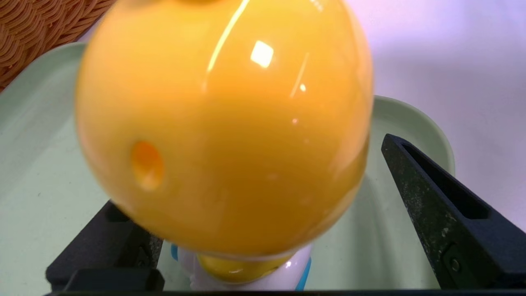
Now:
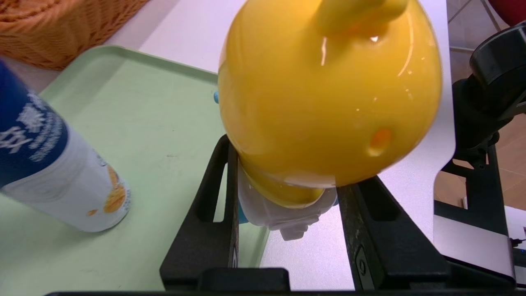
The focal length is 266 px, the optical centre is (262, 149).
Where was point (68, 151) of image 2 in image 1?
out of view
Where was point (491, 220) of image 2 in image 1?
out of view
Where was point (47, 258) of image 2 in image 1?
out of view
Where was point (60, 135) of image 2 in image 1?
out of view
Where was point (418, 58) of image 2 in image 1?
moved
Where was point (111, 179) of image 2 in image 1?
out of view
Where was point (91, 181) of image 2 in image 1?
out of view
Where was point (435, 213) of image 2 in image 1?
out of view
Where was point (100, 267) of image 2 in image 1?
out of view
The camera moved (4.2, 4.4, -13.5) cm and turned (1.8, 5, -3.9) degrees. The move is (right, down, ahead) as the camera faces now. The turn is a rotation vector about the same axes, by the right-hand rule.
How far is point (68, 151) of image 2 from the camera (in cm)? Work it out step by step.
Same point in image 1: out of view, so can't triangulate
Depth ≈ 14.5 cm
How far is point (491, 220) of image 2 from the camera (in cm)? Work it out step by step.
Same point in image 1: out of view, so can't triangulate
Depth ≈ 35.8 cm
